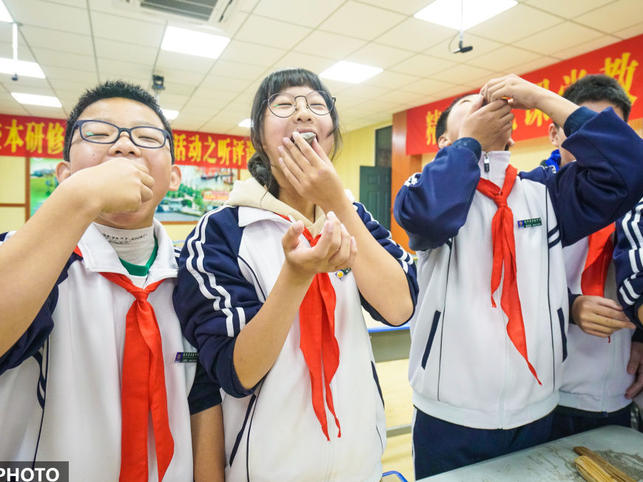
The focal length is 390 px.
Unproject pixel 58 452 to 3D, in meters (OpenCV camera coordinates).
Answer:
(-0.49, 0.40, 0.71)

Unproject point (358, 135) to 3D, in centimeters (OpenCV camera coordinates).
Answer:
(82, -235, 877)

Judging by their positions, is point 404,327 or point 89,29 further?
point 89,29

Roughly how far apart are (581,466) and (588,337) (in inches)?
15.9

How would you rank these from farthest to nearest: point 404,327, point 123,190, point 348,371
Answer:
1. point 404,327
2. point 348,371
3. point 123,190

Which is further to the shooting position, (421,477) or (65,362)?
(421,477)

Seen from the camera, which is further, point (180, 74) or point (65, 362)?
point (180, 74)

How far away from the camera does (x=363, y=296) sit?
0.88m

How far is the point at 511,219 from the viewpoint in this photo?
1.08m

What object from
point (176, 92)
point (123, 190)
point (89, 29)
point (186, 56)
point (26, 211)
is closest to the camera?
point (123, 190)

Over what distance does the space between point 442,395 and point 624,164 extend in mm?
747

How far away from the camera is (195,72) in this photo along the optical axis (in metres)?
5.04

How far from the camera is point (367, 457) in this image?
2.71 ft

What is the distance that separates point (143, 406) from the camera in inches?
29.8

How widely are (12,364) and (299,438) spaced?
1.71ft

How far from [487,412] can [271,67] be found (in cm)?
475

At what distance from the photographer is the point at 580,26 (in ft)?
12.4

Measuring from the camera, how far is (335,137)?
3.44ft

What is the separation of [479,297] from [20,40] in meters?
5.21

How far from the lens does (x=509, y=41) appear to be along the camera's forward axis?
412 centimetres

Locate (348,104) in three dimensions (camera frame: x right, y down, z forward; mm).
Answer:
(439, -2294, 6586)

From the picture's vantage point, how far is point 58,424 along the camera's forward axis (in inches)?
28.0

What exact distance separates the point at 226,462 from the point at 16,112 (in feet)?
29.3
